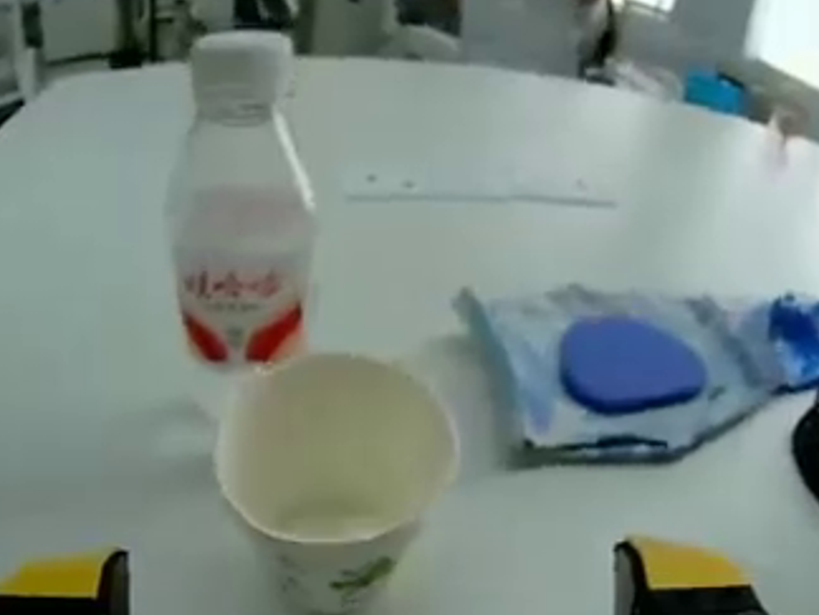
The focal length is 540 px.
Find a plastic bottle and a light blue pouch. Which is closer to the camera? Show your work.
Plastic bottle: at (241, 221), depth ≈ 16.6 cm
Light blue pouch: at (557, 398), depth ≈ 27.0 cm
Comparison: 16.6 < 27.0
Closer: plastic bottle
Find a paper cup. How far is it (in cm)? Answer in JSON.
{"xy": [337, 474], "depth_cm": 20.6}
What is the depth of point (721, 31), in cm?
202.5
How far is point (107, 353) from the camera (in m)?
0.29
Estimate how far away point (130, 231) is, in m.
0.39
